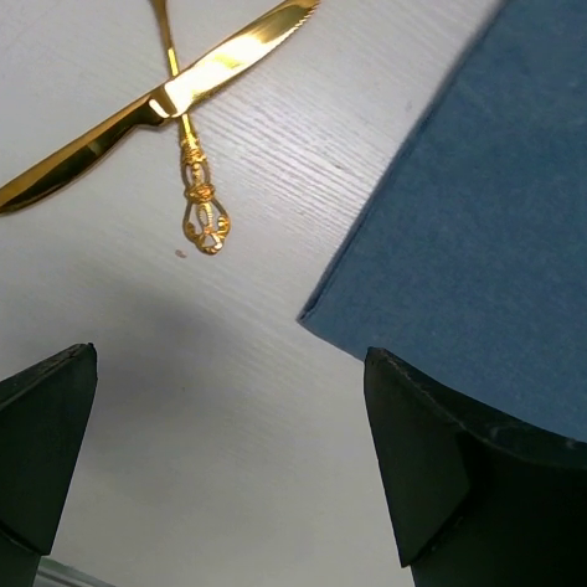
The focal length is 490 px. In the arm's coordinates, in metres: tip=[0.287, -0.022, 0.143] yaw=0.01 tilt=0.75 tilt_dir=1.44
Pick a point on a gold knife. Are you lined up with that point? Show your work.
Gold knife: pixel (170, 99)
Spot straight below the gripper: (206, 298)
Offset right in the image ≈ -0.018 m
Offset up in the image ≈ 0.107 m
Image right, in the arm's axes = (cos(yaw), sin(yaw)) = (cos(0.01), sin(0.01)) = (1.000, 0.010)
Image up, in the arm's axes = (-sin(yaw), cos(yaw)) = (-0.010, 1.000)
Move = offset right · image right + offset up · image up = -0.018 · (1.000, 0.010) + 0.107 · (-0.010, 1.000) = (-0.019, 0.107) m
Target = tip + move = (0.287, -0.022) + (-0.019, 0.107) = (0.268, 0.085) m
Distance to move = √((-0.019)² + 0.107²) = 0.109 m
Lined up (within 0.02 m)? 0.109 ≥ 0.02, so no
